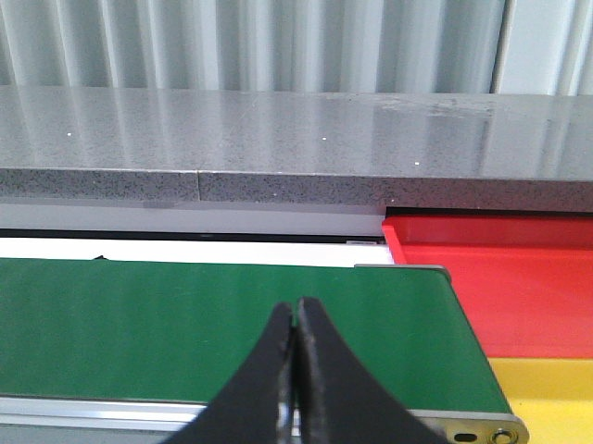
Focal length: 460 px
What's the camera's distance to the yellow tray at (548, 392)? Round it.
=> roughly 33cm
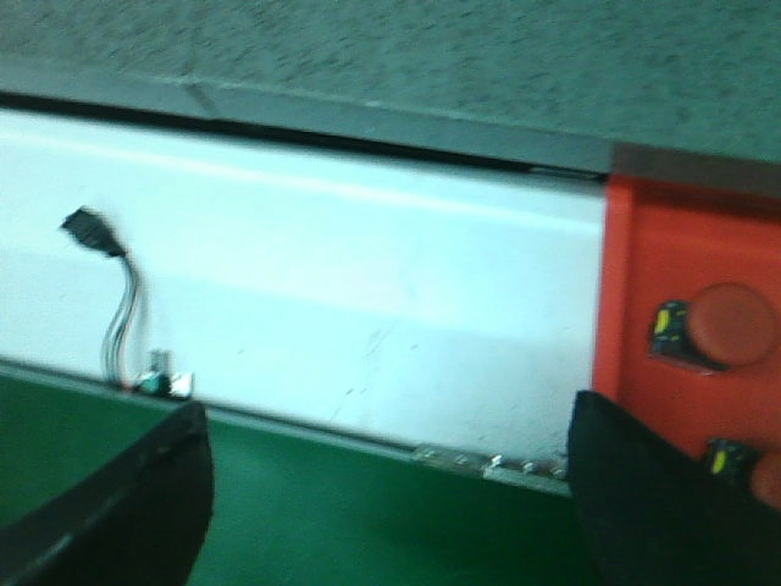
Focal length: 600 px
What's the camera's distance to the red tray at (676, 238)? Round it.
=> roughly 35cm
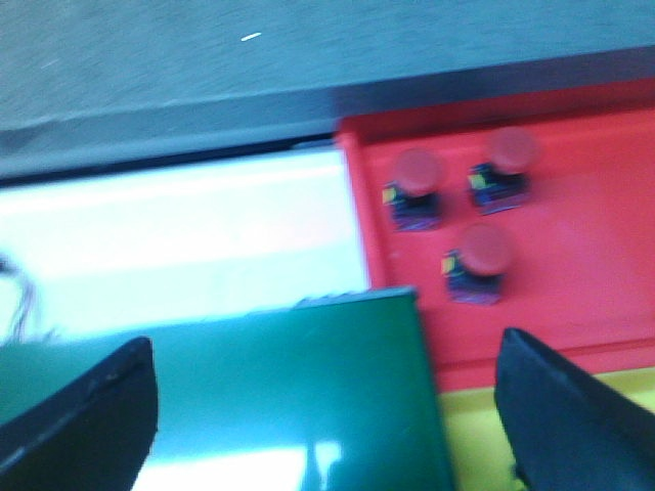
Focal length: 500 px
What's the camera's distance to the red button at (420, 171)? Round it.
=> roughly 36cm
